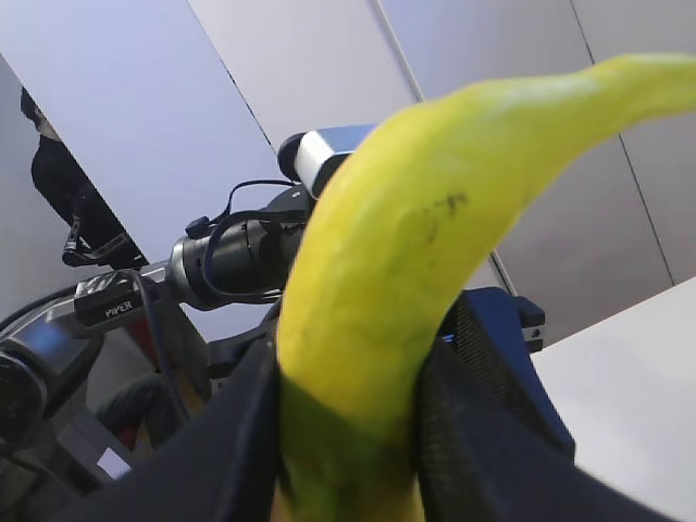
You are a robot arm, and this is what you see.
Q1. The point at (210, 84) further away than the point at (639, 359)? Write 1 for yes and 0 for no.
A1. 1

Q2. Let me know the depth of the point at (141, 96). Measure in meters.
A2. Around 1.26 metres.

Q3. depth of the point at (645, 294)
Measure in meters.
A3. About 1.43 metres from the camera.

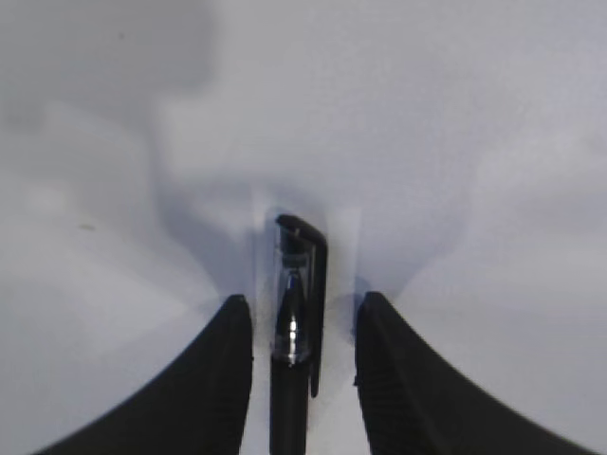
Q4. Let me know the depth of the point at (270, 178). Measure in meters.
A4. Around 0.12 metres.

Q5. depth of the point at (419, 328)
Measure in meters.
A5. About 0.12 metres from the camera.

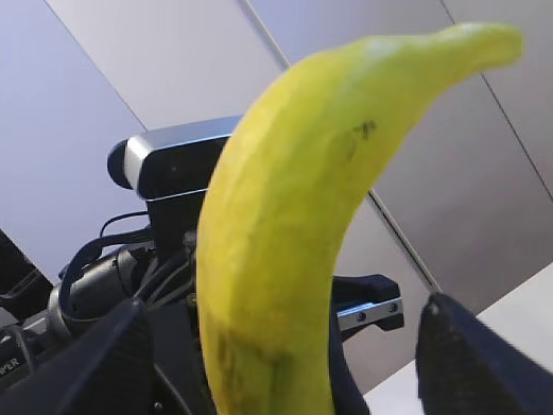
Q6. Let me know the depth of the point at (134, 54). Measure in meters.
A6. Around 1.23 metres.

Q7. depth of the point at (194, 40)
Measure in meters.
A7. About 1.22 metres from the camera.

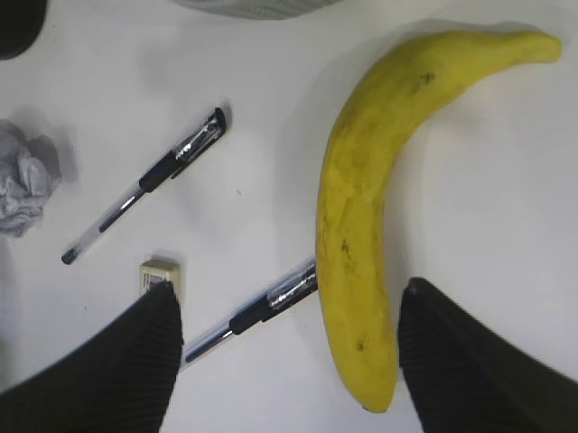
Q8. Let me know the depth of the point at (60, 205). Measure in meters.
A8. Around 0.29 metres.

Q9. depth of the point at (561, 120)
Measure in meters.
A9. About 0.20 metres from the camera.

